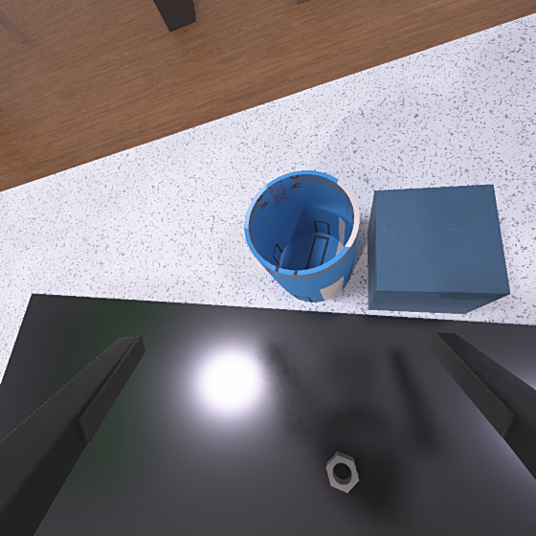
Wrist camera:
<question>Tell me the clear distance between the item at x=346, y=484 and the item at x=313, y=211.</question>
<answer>Roughly 7.3 centimetres</answer>
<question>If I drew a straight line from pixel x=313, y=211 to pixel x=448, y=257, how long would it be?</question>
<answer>Roughly 6.6 centimetres</answer>
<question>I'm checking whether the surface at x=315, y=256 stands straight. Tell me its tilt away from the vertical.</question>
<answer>Roughly 90°</answer>
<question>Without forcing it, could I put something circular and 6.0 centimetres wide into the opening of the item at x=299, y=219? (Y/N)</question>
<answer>N</answer>
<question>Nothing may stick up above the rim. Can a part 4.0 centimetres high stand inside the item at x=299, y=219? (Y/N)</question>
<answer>Y</answer>
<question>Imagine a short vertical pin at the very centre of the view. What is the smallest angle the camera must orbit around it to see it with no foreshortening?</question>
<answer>Roughly 67°</answer>
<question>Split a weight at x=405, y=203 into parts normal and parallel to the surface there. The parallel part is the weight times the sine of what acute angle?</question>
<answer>Roughly 0°</answer>
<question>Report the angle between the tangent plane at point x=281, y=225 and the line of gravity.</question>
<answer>Roughly 2°</answer>
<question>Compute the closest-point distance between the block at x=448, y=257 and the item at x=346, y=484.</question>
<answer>Roughly 7.1 centimetres</answer>
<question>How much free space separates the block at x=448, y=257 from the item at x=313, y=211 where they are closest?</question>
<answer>Roughly 0.7 centimetres</answer>
